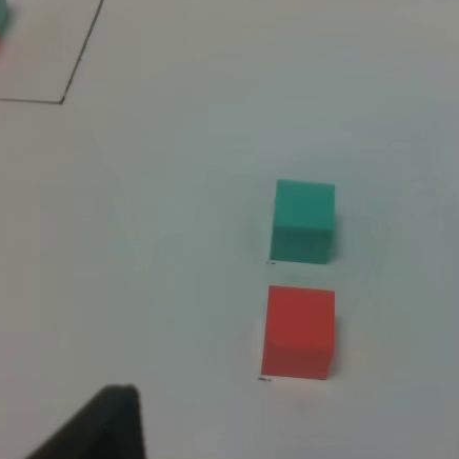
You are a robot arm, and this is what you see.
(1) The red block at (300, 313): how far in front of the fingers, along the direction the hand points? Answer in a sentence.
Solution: To be level with the red block at (300, 313), the gripper must still advance 9 in.
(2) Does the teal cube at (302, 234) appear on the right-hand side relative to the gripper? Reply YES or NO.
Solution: YES
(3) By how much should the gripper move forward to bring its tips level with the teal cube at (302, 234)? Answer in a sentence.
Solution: For the fingertips to be even with the teal cube at (302, 234), the arm must advance 11 in.
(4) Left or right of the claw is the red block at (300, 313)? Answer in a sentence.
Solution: Relative to the end effector, the red block at (300, 313) falls on the right.
